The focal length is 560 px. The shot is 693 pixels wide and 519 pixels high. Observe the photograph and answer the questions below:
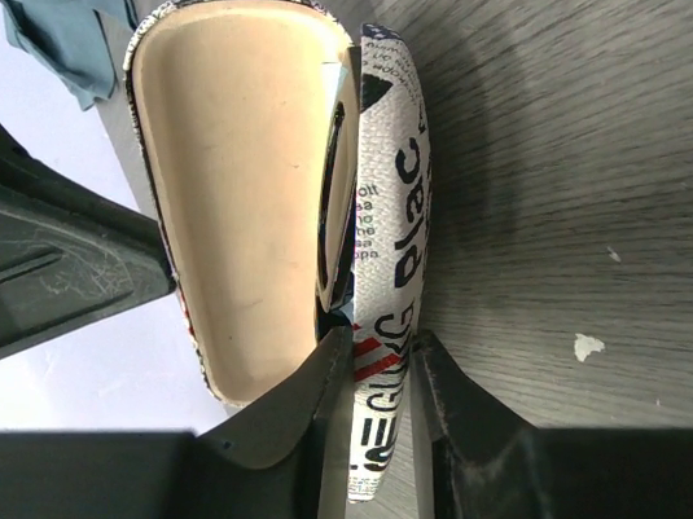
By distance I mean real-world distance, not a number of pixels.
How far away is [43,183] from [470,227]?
14.6 centimetres

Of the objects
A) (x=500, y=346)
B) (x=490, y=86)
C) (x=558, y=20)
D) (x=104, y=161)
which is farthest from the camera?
(x=104, y=161)

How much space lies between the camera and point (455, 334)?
17.6cm

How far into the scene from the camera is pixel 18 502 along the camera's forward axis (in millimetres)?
33

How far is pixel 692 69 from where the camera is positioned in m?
0.09

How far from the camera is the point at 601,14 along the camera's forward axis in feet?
0.31

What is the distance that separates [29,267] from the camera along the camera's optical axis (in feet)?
0.59

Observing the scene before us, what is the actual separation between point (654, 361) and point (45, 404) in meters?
0.70

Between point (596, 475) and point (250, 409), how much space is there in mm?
68

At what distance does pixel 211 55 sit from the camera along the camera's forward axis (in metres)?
0.14

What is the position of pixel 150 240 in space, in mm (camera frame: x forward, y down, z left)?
(185, -6, 62)

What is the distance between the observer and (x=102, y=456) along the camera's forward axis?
0.113 feet

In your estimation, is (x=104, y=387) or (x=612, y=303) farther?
(x=104, y=387)

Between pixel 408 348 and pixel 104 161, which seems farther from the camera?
pixel 104 161

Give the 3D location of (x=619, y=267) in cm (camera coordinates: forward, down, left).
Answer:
(11.2, 0.2, -5.7)

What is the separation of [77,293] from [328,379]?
0.12 metres

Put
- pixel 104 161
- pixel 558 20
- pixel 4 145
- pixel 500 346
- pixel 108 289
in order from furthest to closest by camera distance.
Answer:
pixel 104 161, pixel 4 145, pixel 108 289, pixel 500 346, pixel 558 20

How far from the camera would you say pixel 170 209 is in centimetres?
15.6

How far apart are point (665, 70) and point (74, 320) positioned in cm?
17.4

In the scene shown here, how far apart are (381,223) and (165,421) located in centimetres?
68.6

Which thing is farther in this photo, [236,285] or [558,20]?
[236,285]

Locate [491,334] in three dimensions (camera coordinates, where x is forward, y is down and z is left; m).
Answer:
(0.159, 0.022, -0.042)

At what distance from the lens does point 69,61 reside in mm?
493
